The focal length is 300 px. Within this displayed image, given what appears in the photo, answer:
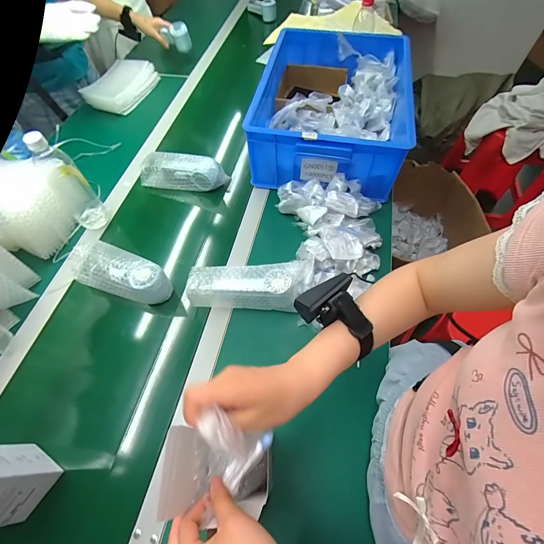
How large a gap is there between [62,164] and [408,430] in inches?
29.63

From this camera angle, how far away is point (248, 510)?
29.3 cm

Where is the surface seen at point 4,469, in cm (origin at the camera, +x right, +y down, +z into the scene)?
(-33.1, 24.5, 37.5)

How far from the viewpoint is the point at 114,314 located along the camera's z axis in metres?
0.870

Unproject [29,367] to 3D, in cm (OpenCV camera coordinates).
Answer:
(-56.3, 22.2, 70.4)

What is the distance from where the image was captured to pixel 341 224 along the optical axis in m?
0.631

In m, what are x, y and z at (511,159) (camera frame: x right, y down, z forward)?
(0.877, -0.412, 1.107)

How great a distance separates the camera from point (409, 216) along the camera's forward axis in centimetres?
147.8

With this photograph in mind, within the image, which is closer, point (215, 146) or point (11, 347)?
point (11, 347)

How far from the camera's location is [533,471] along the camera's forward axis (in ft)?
0.574

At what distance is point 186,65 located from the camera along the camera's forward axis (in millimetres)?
1062

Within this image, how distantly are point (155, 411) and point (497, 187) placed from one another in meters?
1.739

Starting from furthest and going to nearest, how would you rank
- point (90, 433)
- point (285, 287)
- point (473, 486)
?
point (90, 433), point (285, 287), point (473, 486)

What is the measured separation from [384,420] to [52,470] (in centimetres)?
48.0

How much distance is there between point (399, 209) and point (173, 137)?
1176mm

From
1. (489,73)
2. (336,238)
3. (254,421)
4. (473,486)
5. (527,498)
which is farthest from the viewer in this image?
(489,73)

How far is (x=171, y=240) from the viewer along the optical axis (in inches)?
45.81

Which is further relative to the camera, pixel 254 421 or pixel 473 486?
pixel 254 421

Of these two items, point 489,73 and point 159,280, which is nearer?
point 159,280

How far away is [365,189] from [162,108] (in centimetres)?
79.6

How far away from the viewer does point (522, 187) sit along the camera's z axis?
1476mm

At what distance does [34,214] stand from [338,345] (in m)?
0.625

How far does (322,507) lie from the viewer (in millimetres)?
468
